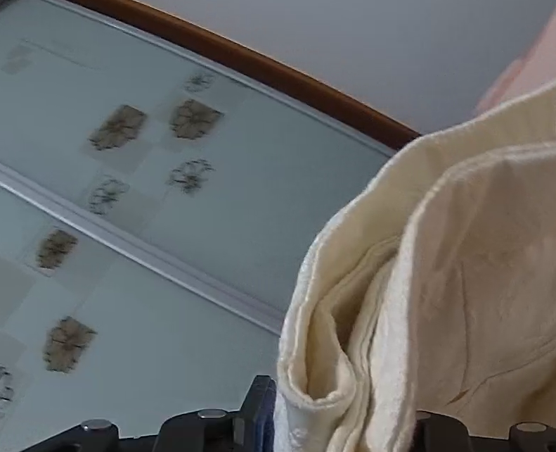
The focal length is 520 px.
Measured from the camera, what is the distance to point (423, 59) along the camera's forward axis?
154.7cm

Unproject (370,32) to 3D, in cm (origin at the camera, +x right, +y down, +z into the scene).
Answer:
(28.7, -62.4, 156.6)

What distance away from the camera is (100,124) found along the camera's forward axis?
1523 millimetres

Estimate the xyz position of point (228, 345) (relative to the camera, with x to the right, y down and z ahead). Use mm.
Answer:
(-118, 274, 1175)

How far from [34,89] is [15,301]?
784mm

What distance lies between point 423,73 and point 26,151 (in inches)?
49.27

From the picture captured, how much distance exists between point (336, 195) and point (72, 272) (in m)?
0.787

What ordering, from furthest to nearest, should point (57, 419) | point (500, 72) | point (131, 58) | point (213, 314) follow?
point (131, 58), point (500, 72), point (213, 314), point (57, 419)

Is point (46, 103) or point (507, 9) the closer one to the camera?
point (507, 9)

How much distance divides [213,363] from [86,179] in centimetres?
64.1

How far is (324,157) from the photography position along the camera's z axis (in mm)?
1637

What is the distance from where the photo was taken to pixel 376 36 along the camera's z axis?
1566mm

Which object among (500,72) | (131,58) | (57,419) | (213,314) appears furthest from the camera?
(131,58)

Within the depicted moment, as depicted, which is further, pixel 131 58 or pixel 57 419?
pixel 131 58

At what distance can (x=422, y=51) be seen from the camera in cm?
153.0

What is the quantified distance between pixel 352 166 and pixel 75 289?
3.041 ft

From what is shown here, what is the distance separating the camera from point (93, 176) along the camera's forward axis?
54.99 inches

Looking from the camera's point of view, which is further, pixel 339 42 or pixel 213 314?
pixel 339 42

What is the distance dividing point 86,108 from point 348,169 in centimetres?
86.3

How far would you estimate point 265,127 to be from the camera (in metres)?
1.663

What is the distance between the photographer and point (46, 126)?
1.468 meters

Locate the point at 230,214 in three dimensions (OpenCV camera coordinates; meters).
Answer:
(-0.131, -0.032, 1.419)

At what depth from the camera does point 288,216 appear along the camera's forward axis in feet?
4.781
